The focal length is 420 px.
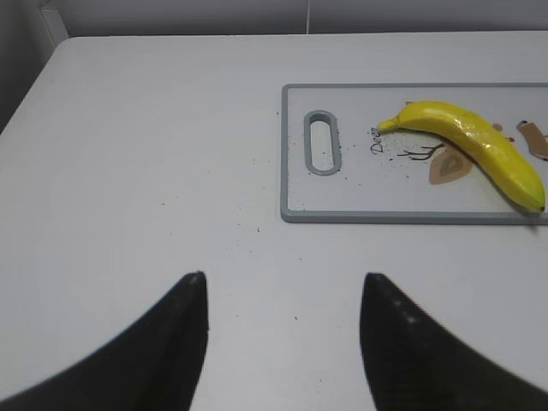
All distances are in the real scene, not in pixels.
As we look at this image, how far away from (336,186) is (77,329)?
0.900 feet

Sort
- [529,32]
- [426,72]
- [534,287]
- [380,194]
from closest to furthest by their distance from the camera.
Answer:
[534,287] < [380,194] < [426,72] < [529,32]

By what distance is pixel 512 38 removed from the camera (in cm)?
63.6

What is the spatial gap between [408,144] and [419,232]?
11.9 cm

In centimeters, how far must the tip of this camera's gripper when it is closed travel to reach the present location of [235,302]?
25.8

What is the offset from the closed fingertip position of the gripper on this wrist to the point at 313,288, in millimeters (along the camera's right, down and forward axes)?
(31, 53, 255)

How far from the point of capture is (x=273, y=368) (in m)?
0.332

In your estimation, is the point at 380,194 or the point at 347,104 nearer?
the point at 380,194

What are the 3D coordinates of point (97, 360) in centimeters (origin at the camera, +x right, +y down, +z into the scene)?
(-3.2, 3.0, 7.6)

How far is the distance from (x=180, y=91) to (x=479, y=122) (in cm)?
37.0

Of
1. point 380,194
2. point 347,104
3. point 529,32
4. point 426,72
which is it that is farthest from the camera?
point 529,32

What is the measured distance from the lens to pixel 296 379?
0.326m

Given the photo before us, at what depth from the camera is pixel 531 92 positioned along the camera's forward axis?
54.4 cm

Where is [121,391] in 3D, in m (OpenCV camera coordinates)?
(-0.024, 0.031, 0.066)

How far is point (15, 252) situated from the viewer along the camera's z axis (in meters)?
0.405

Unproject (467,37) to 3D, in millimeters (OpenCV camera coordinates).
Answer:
(289, -235, 640)

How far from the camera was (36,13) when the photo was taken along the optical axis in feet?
2.158

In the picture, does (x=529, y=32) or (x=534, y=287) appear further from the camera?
(x=529, y=32)

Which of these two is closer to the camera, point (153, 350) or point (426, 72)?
point (153, 350)

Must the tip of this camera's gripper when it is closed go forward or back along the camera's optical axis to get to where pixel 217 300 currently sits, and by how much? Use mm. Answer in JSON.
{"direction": "forward", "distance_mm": 248}

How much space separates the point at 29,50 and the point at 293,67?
42.9cm

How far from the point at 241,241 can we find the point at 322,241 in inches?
3.08

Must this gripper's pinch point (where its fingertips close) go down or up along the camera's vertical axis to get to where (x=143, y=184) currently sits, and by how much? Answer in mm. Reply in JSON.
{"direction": "up", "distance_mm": 42}

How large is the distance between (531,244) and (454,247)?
0.073 metres

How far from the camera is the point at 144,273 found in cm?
38.7

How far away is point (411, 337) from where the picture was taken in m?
0.083

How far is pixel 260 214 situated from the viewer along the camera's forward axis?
429 millimetres
